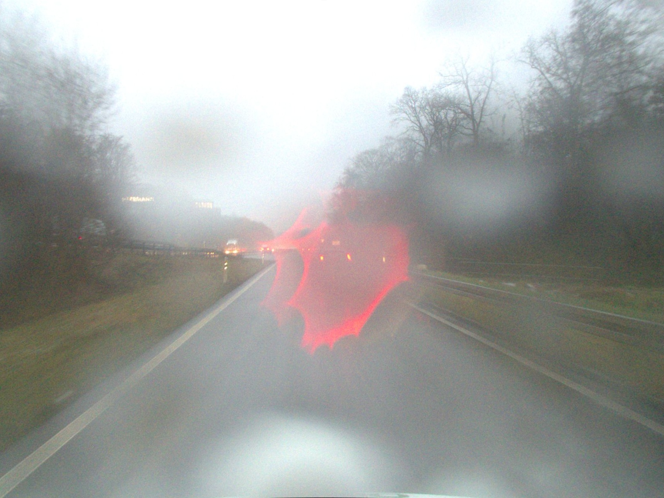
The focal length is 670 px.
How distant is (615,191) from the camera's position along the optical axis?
1341 inches

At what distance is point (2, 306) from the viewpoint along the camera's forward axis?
1630cm

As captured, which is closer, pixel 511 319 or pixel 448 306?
pixel 511 319

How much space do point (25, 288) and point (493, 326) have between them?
13.6 metres

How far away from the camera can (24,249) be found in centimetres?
1784

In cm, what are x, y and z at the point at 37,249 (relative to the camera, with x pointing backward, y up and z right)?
(-1926, -2, -853)

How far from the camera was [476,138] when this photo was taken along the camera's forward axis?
66301 mm

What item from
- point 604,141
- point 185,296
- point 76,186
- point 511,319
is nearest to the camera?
point 511,319

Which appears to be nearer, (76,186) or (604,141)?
(76,186)

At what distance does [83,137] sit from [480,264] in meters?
24.1

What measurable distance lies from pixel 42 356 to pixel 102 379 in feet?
5.55

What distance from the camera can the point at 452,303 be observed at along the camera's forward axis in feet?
56.8

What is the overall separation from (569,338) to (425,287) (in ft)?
39.7

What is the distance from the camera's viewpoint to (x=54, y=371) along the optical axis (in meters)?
8.31

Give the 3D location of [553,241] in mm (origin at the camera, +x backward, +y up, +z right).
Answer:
(-39062, 425, 12855)

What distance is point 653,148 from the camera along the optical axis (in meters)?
24.4

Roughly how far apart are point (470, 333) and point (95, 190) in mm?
14791

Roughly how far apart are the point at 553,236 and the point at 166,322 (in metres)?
30.5

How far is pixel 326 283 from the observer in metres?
27.4

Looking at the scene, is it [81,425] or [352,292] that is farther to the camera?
[352,292]

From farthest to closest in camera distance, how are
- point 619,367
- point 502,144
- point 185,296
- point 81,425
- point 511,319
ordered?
point 502,144, point 185,296, point 511,319, point 619,367, point 81,425

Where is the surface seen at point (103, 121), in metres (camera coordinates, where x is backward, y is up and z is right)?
(-21.87, 4.00, -7.51)

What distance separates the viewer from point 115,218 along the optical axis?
24.0 meters
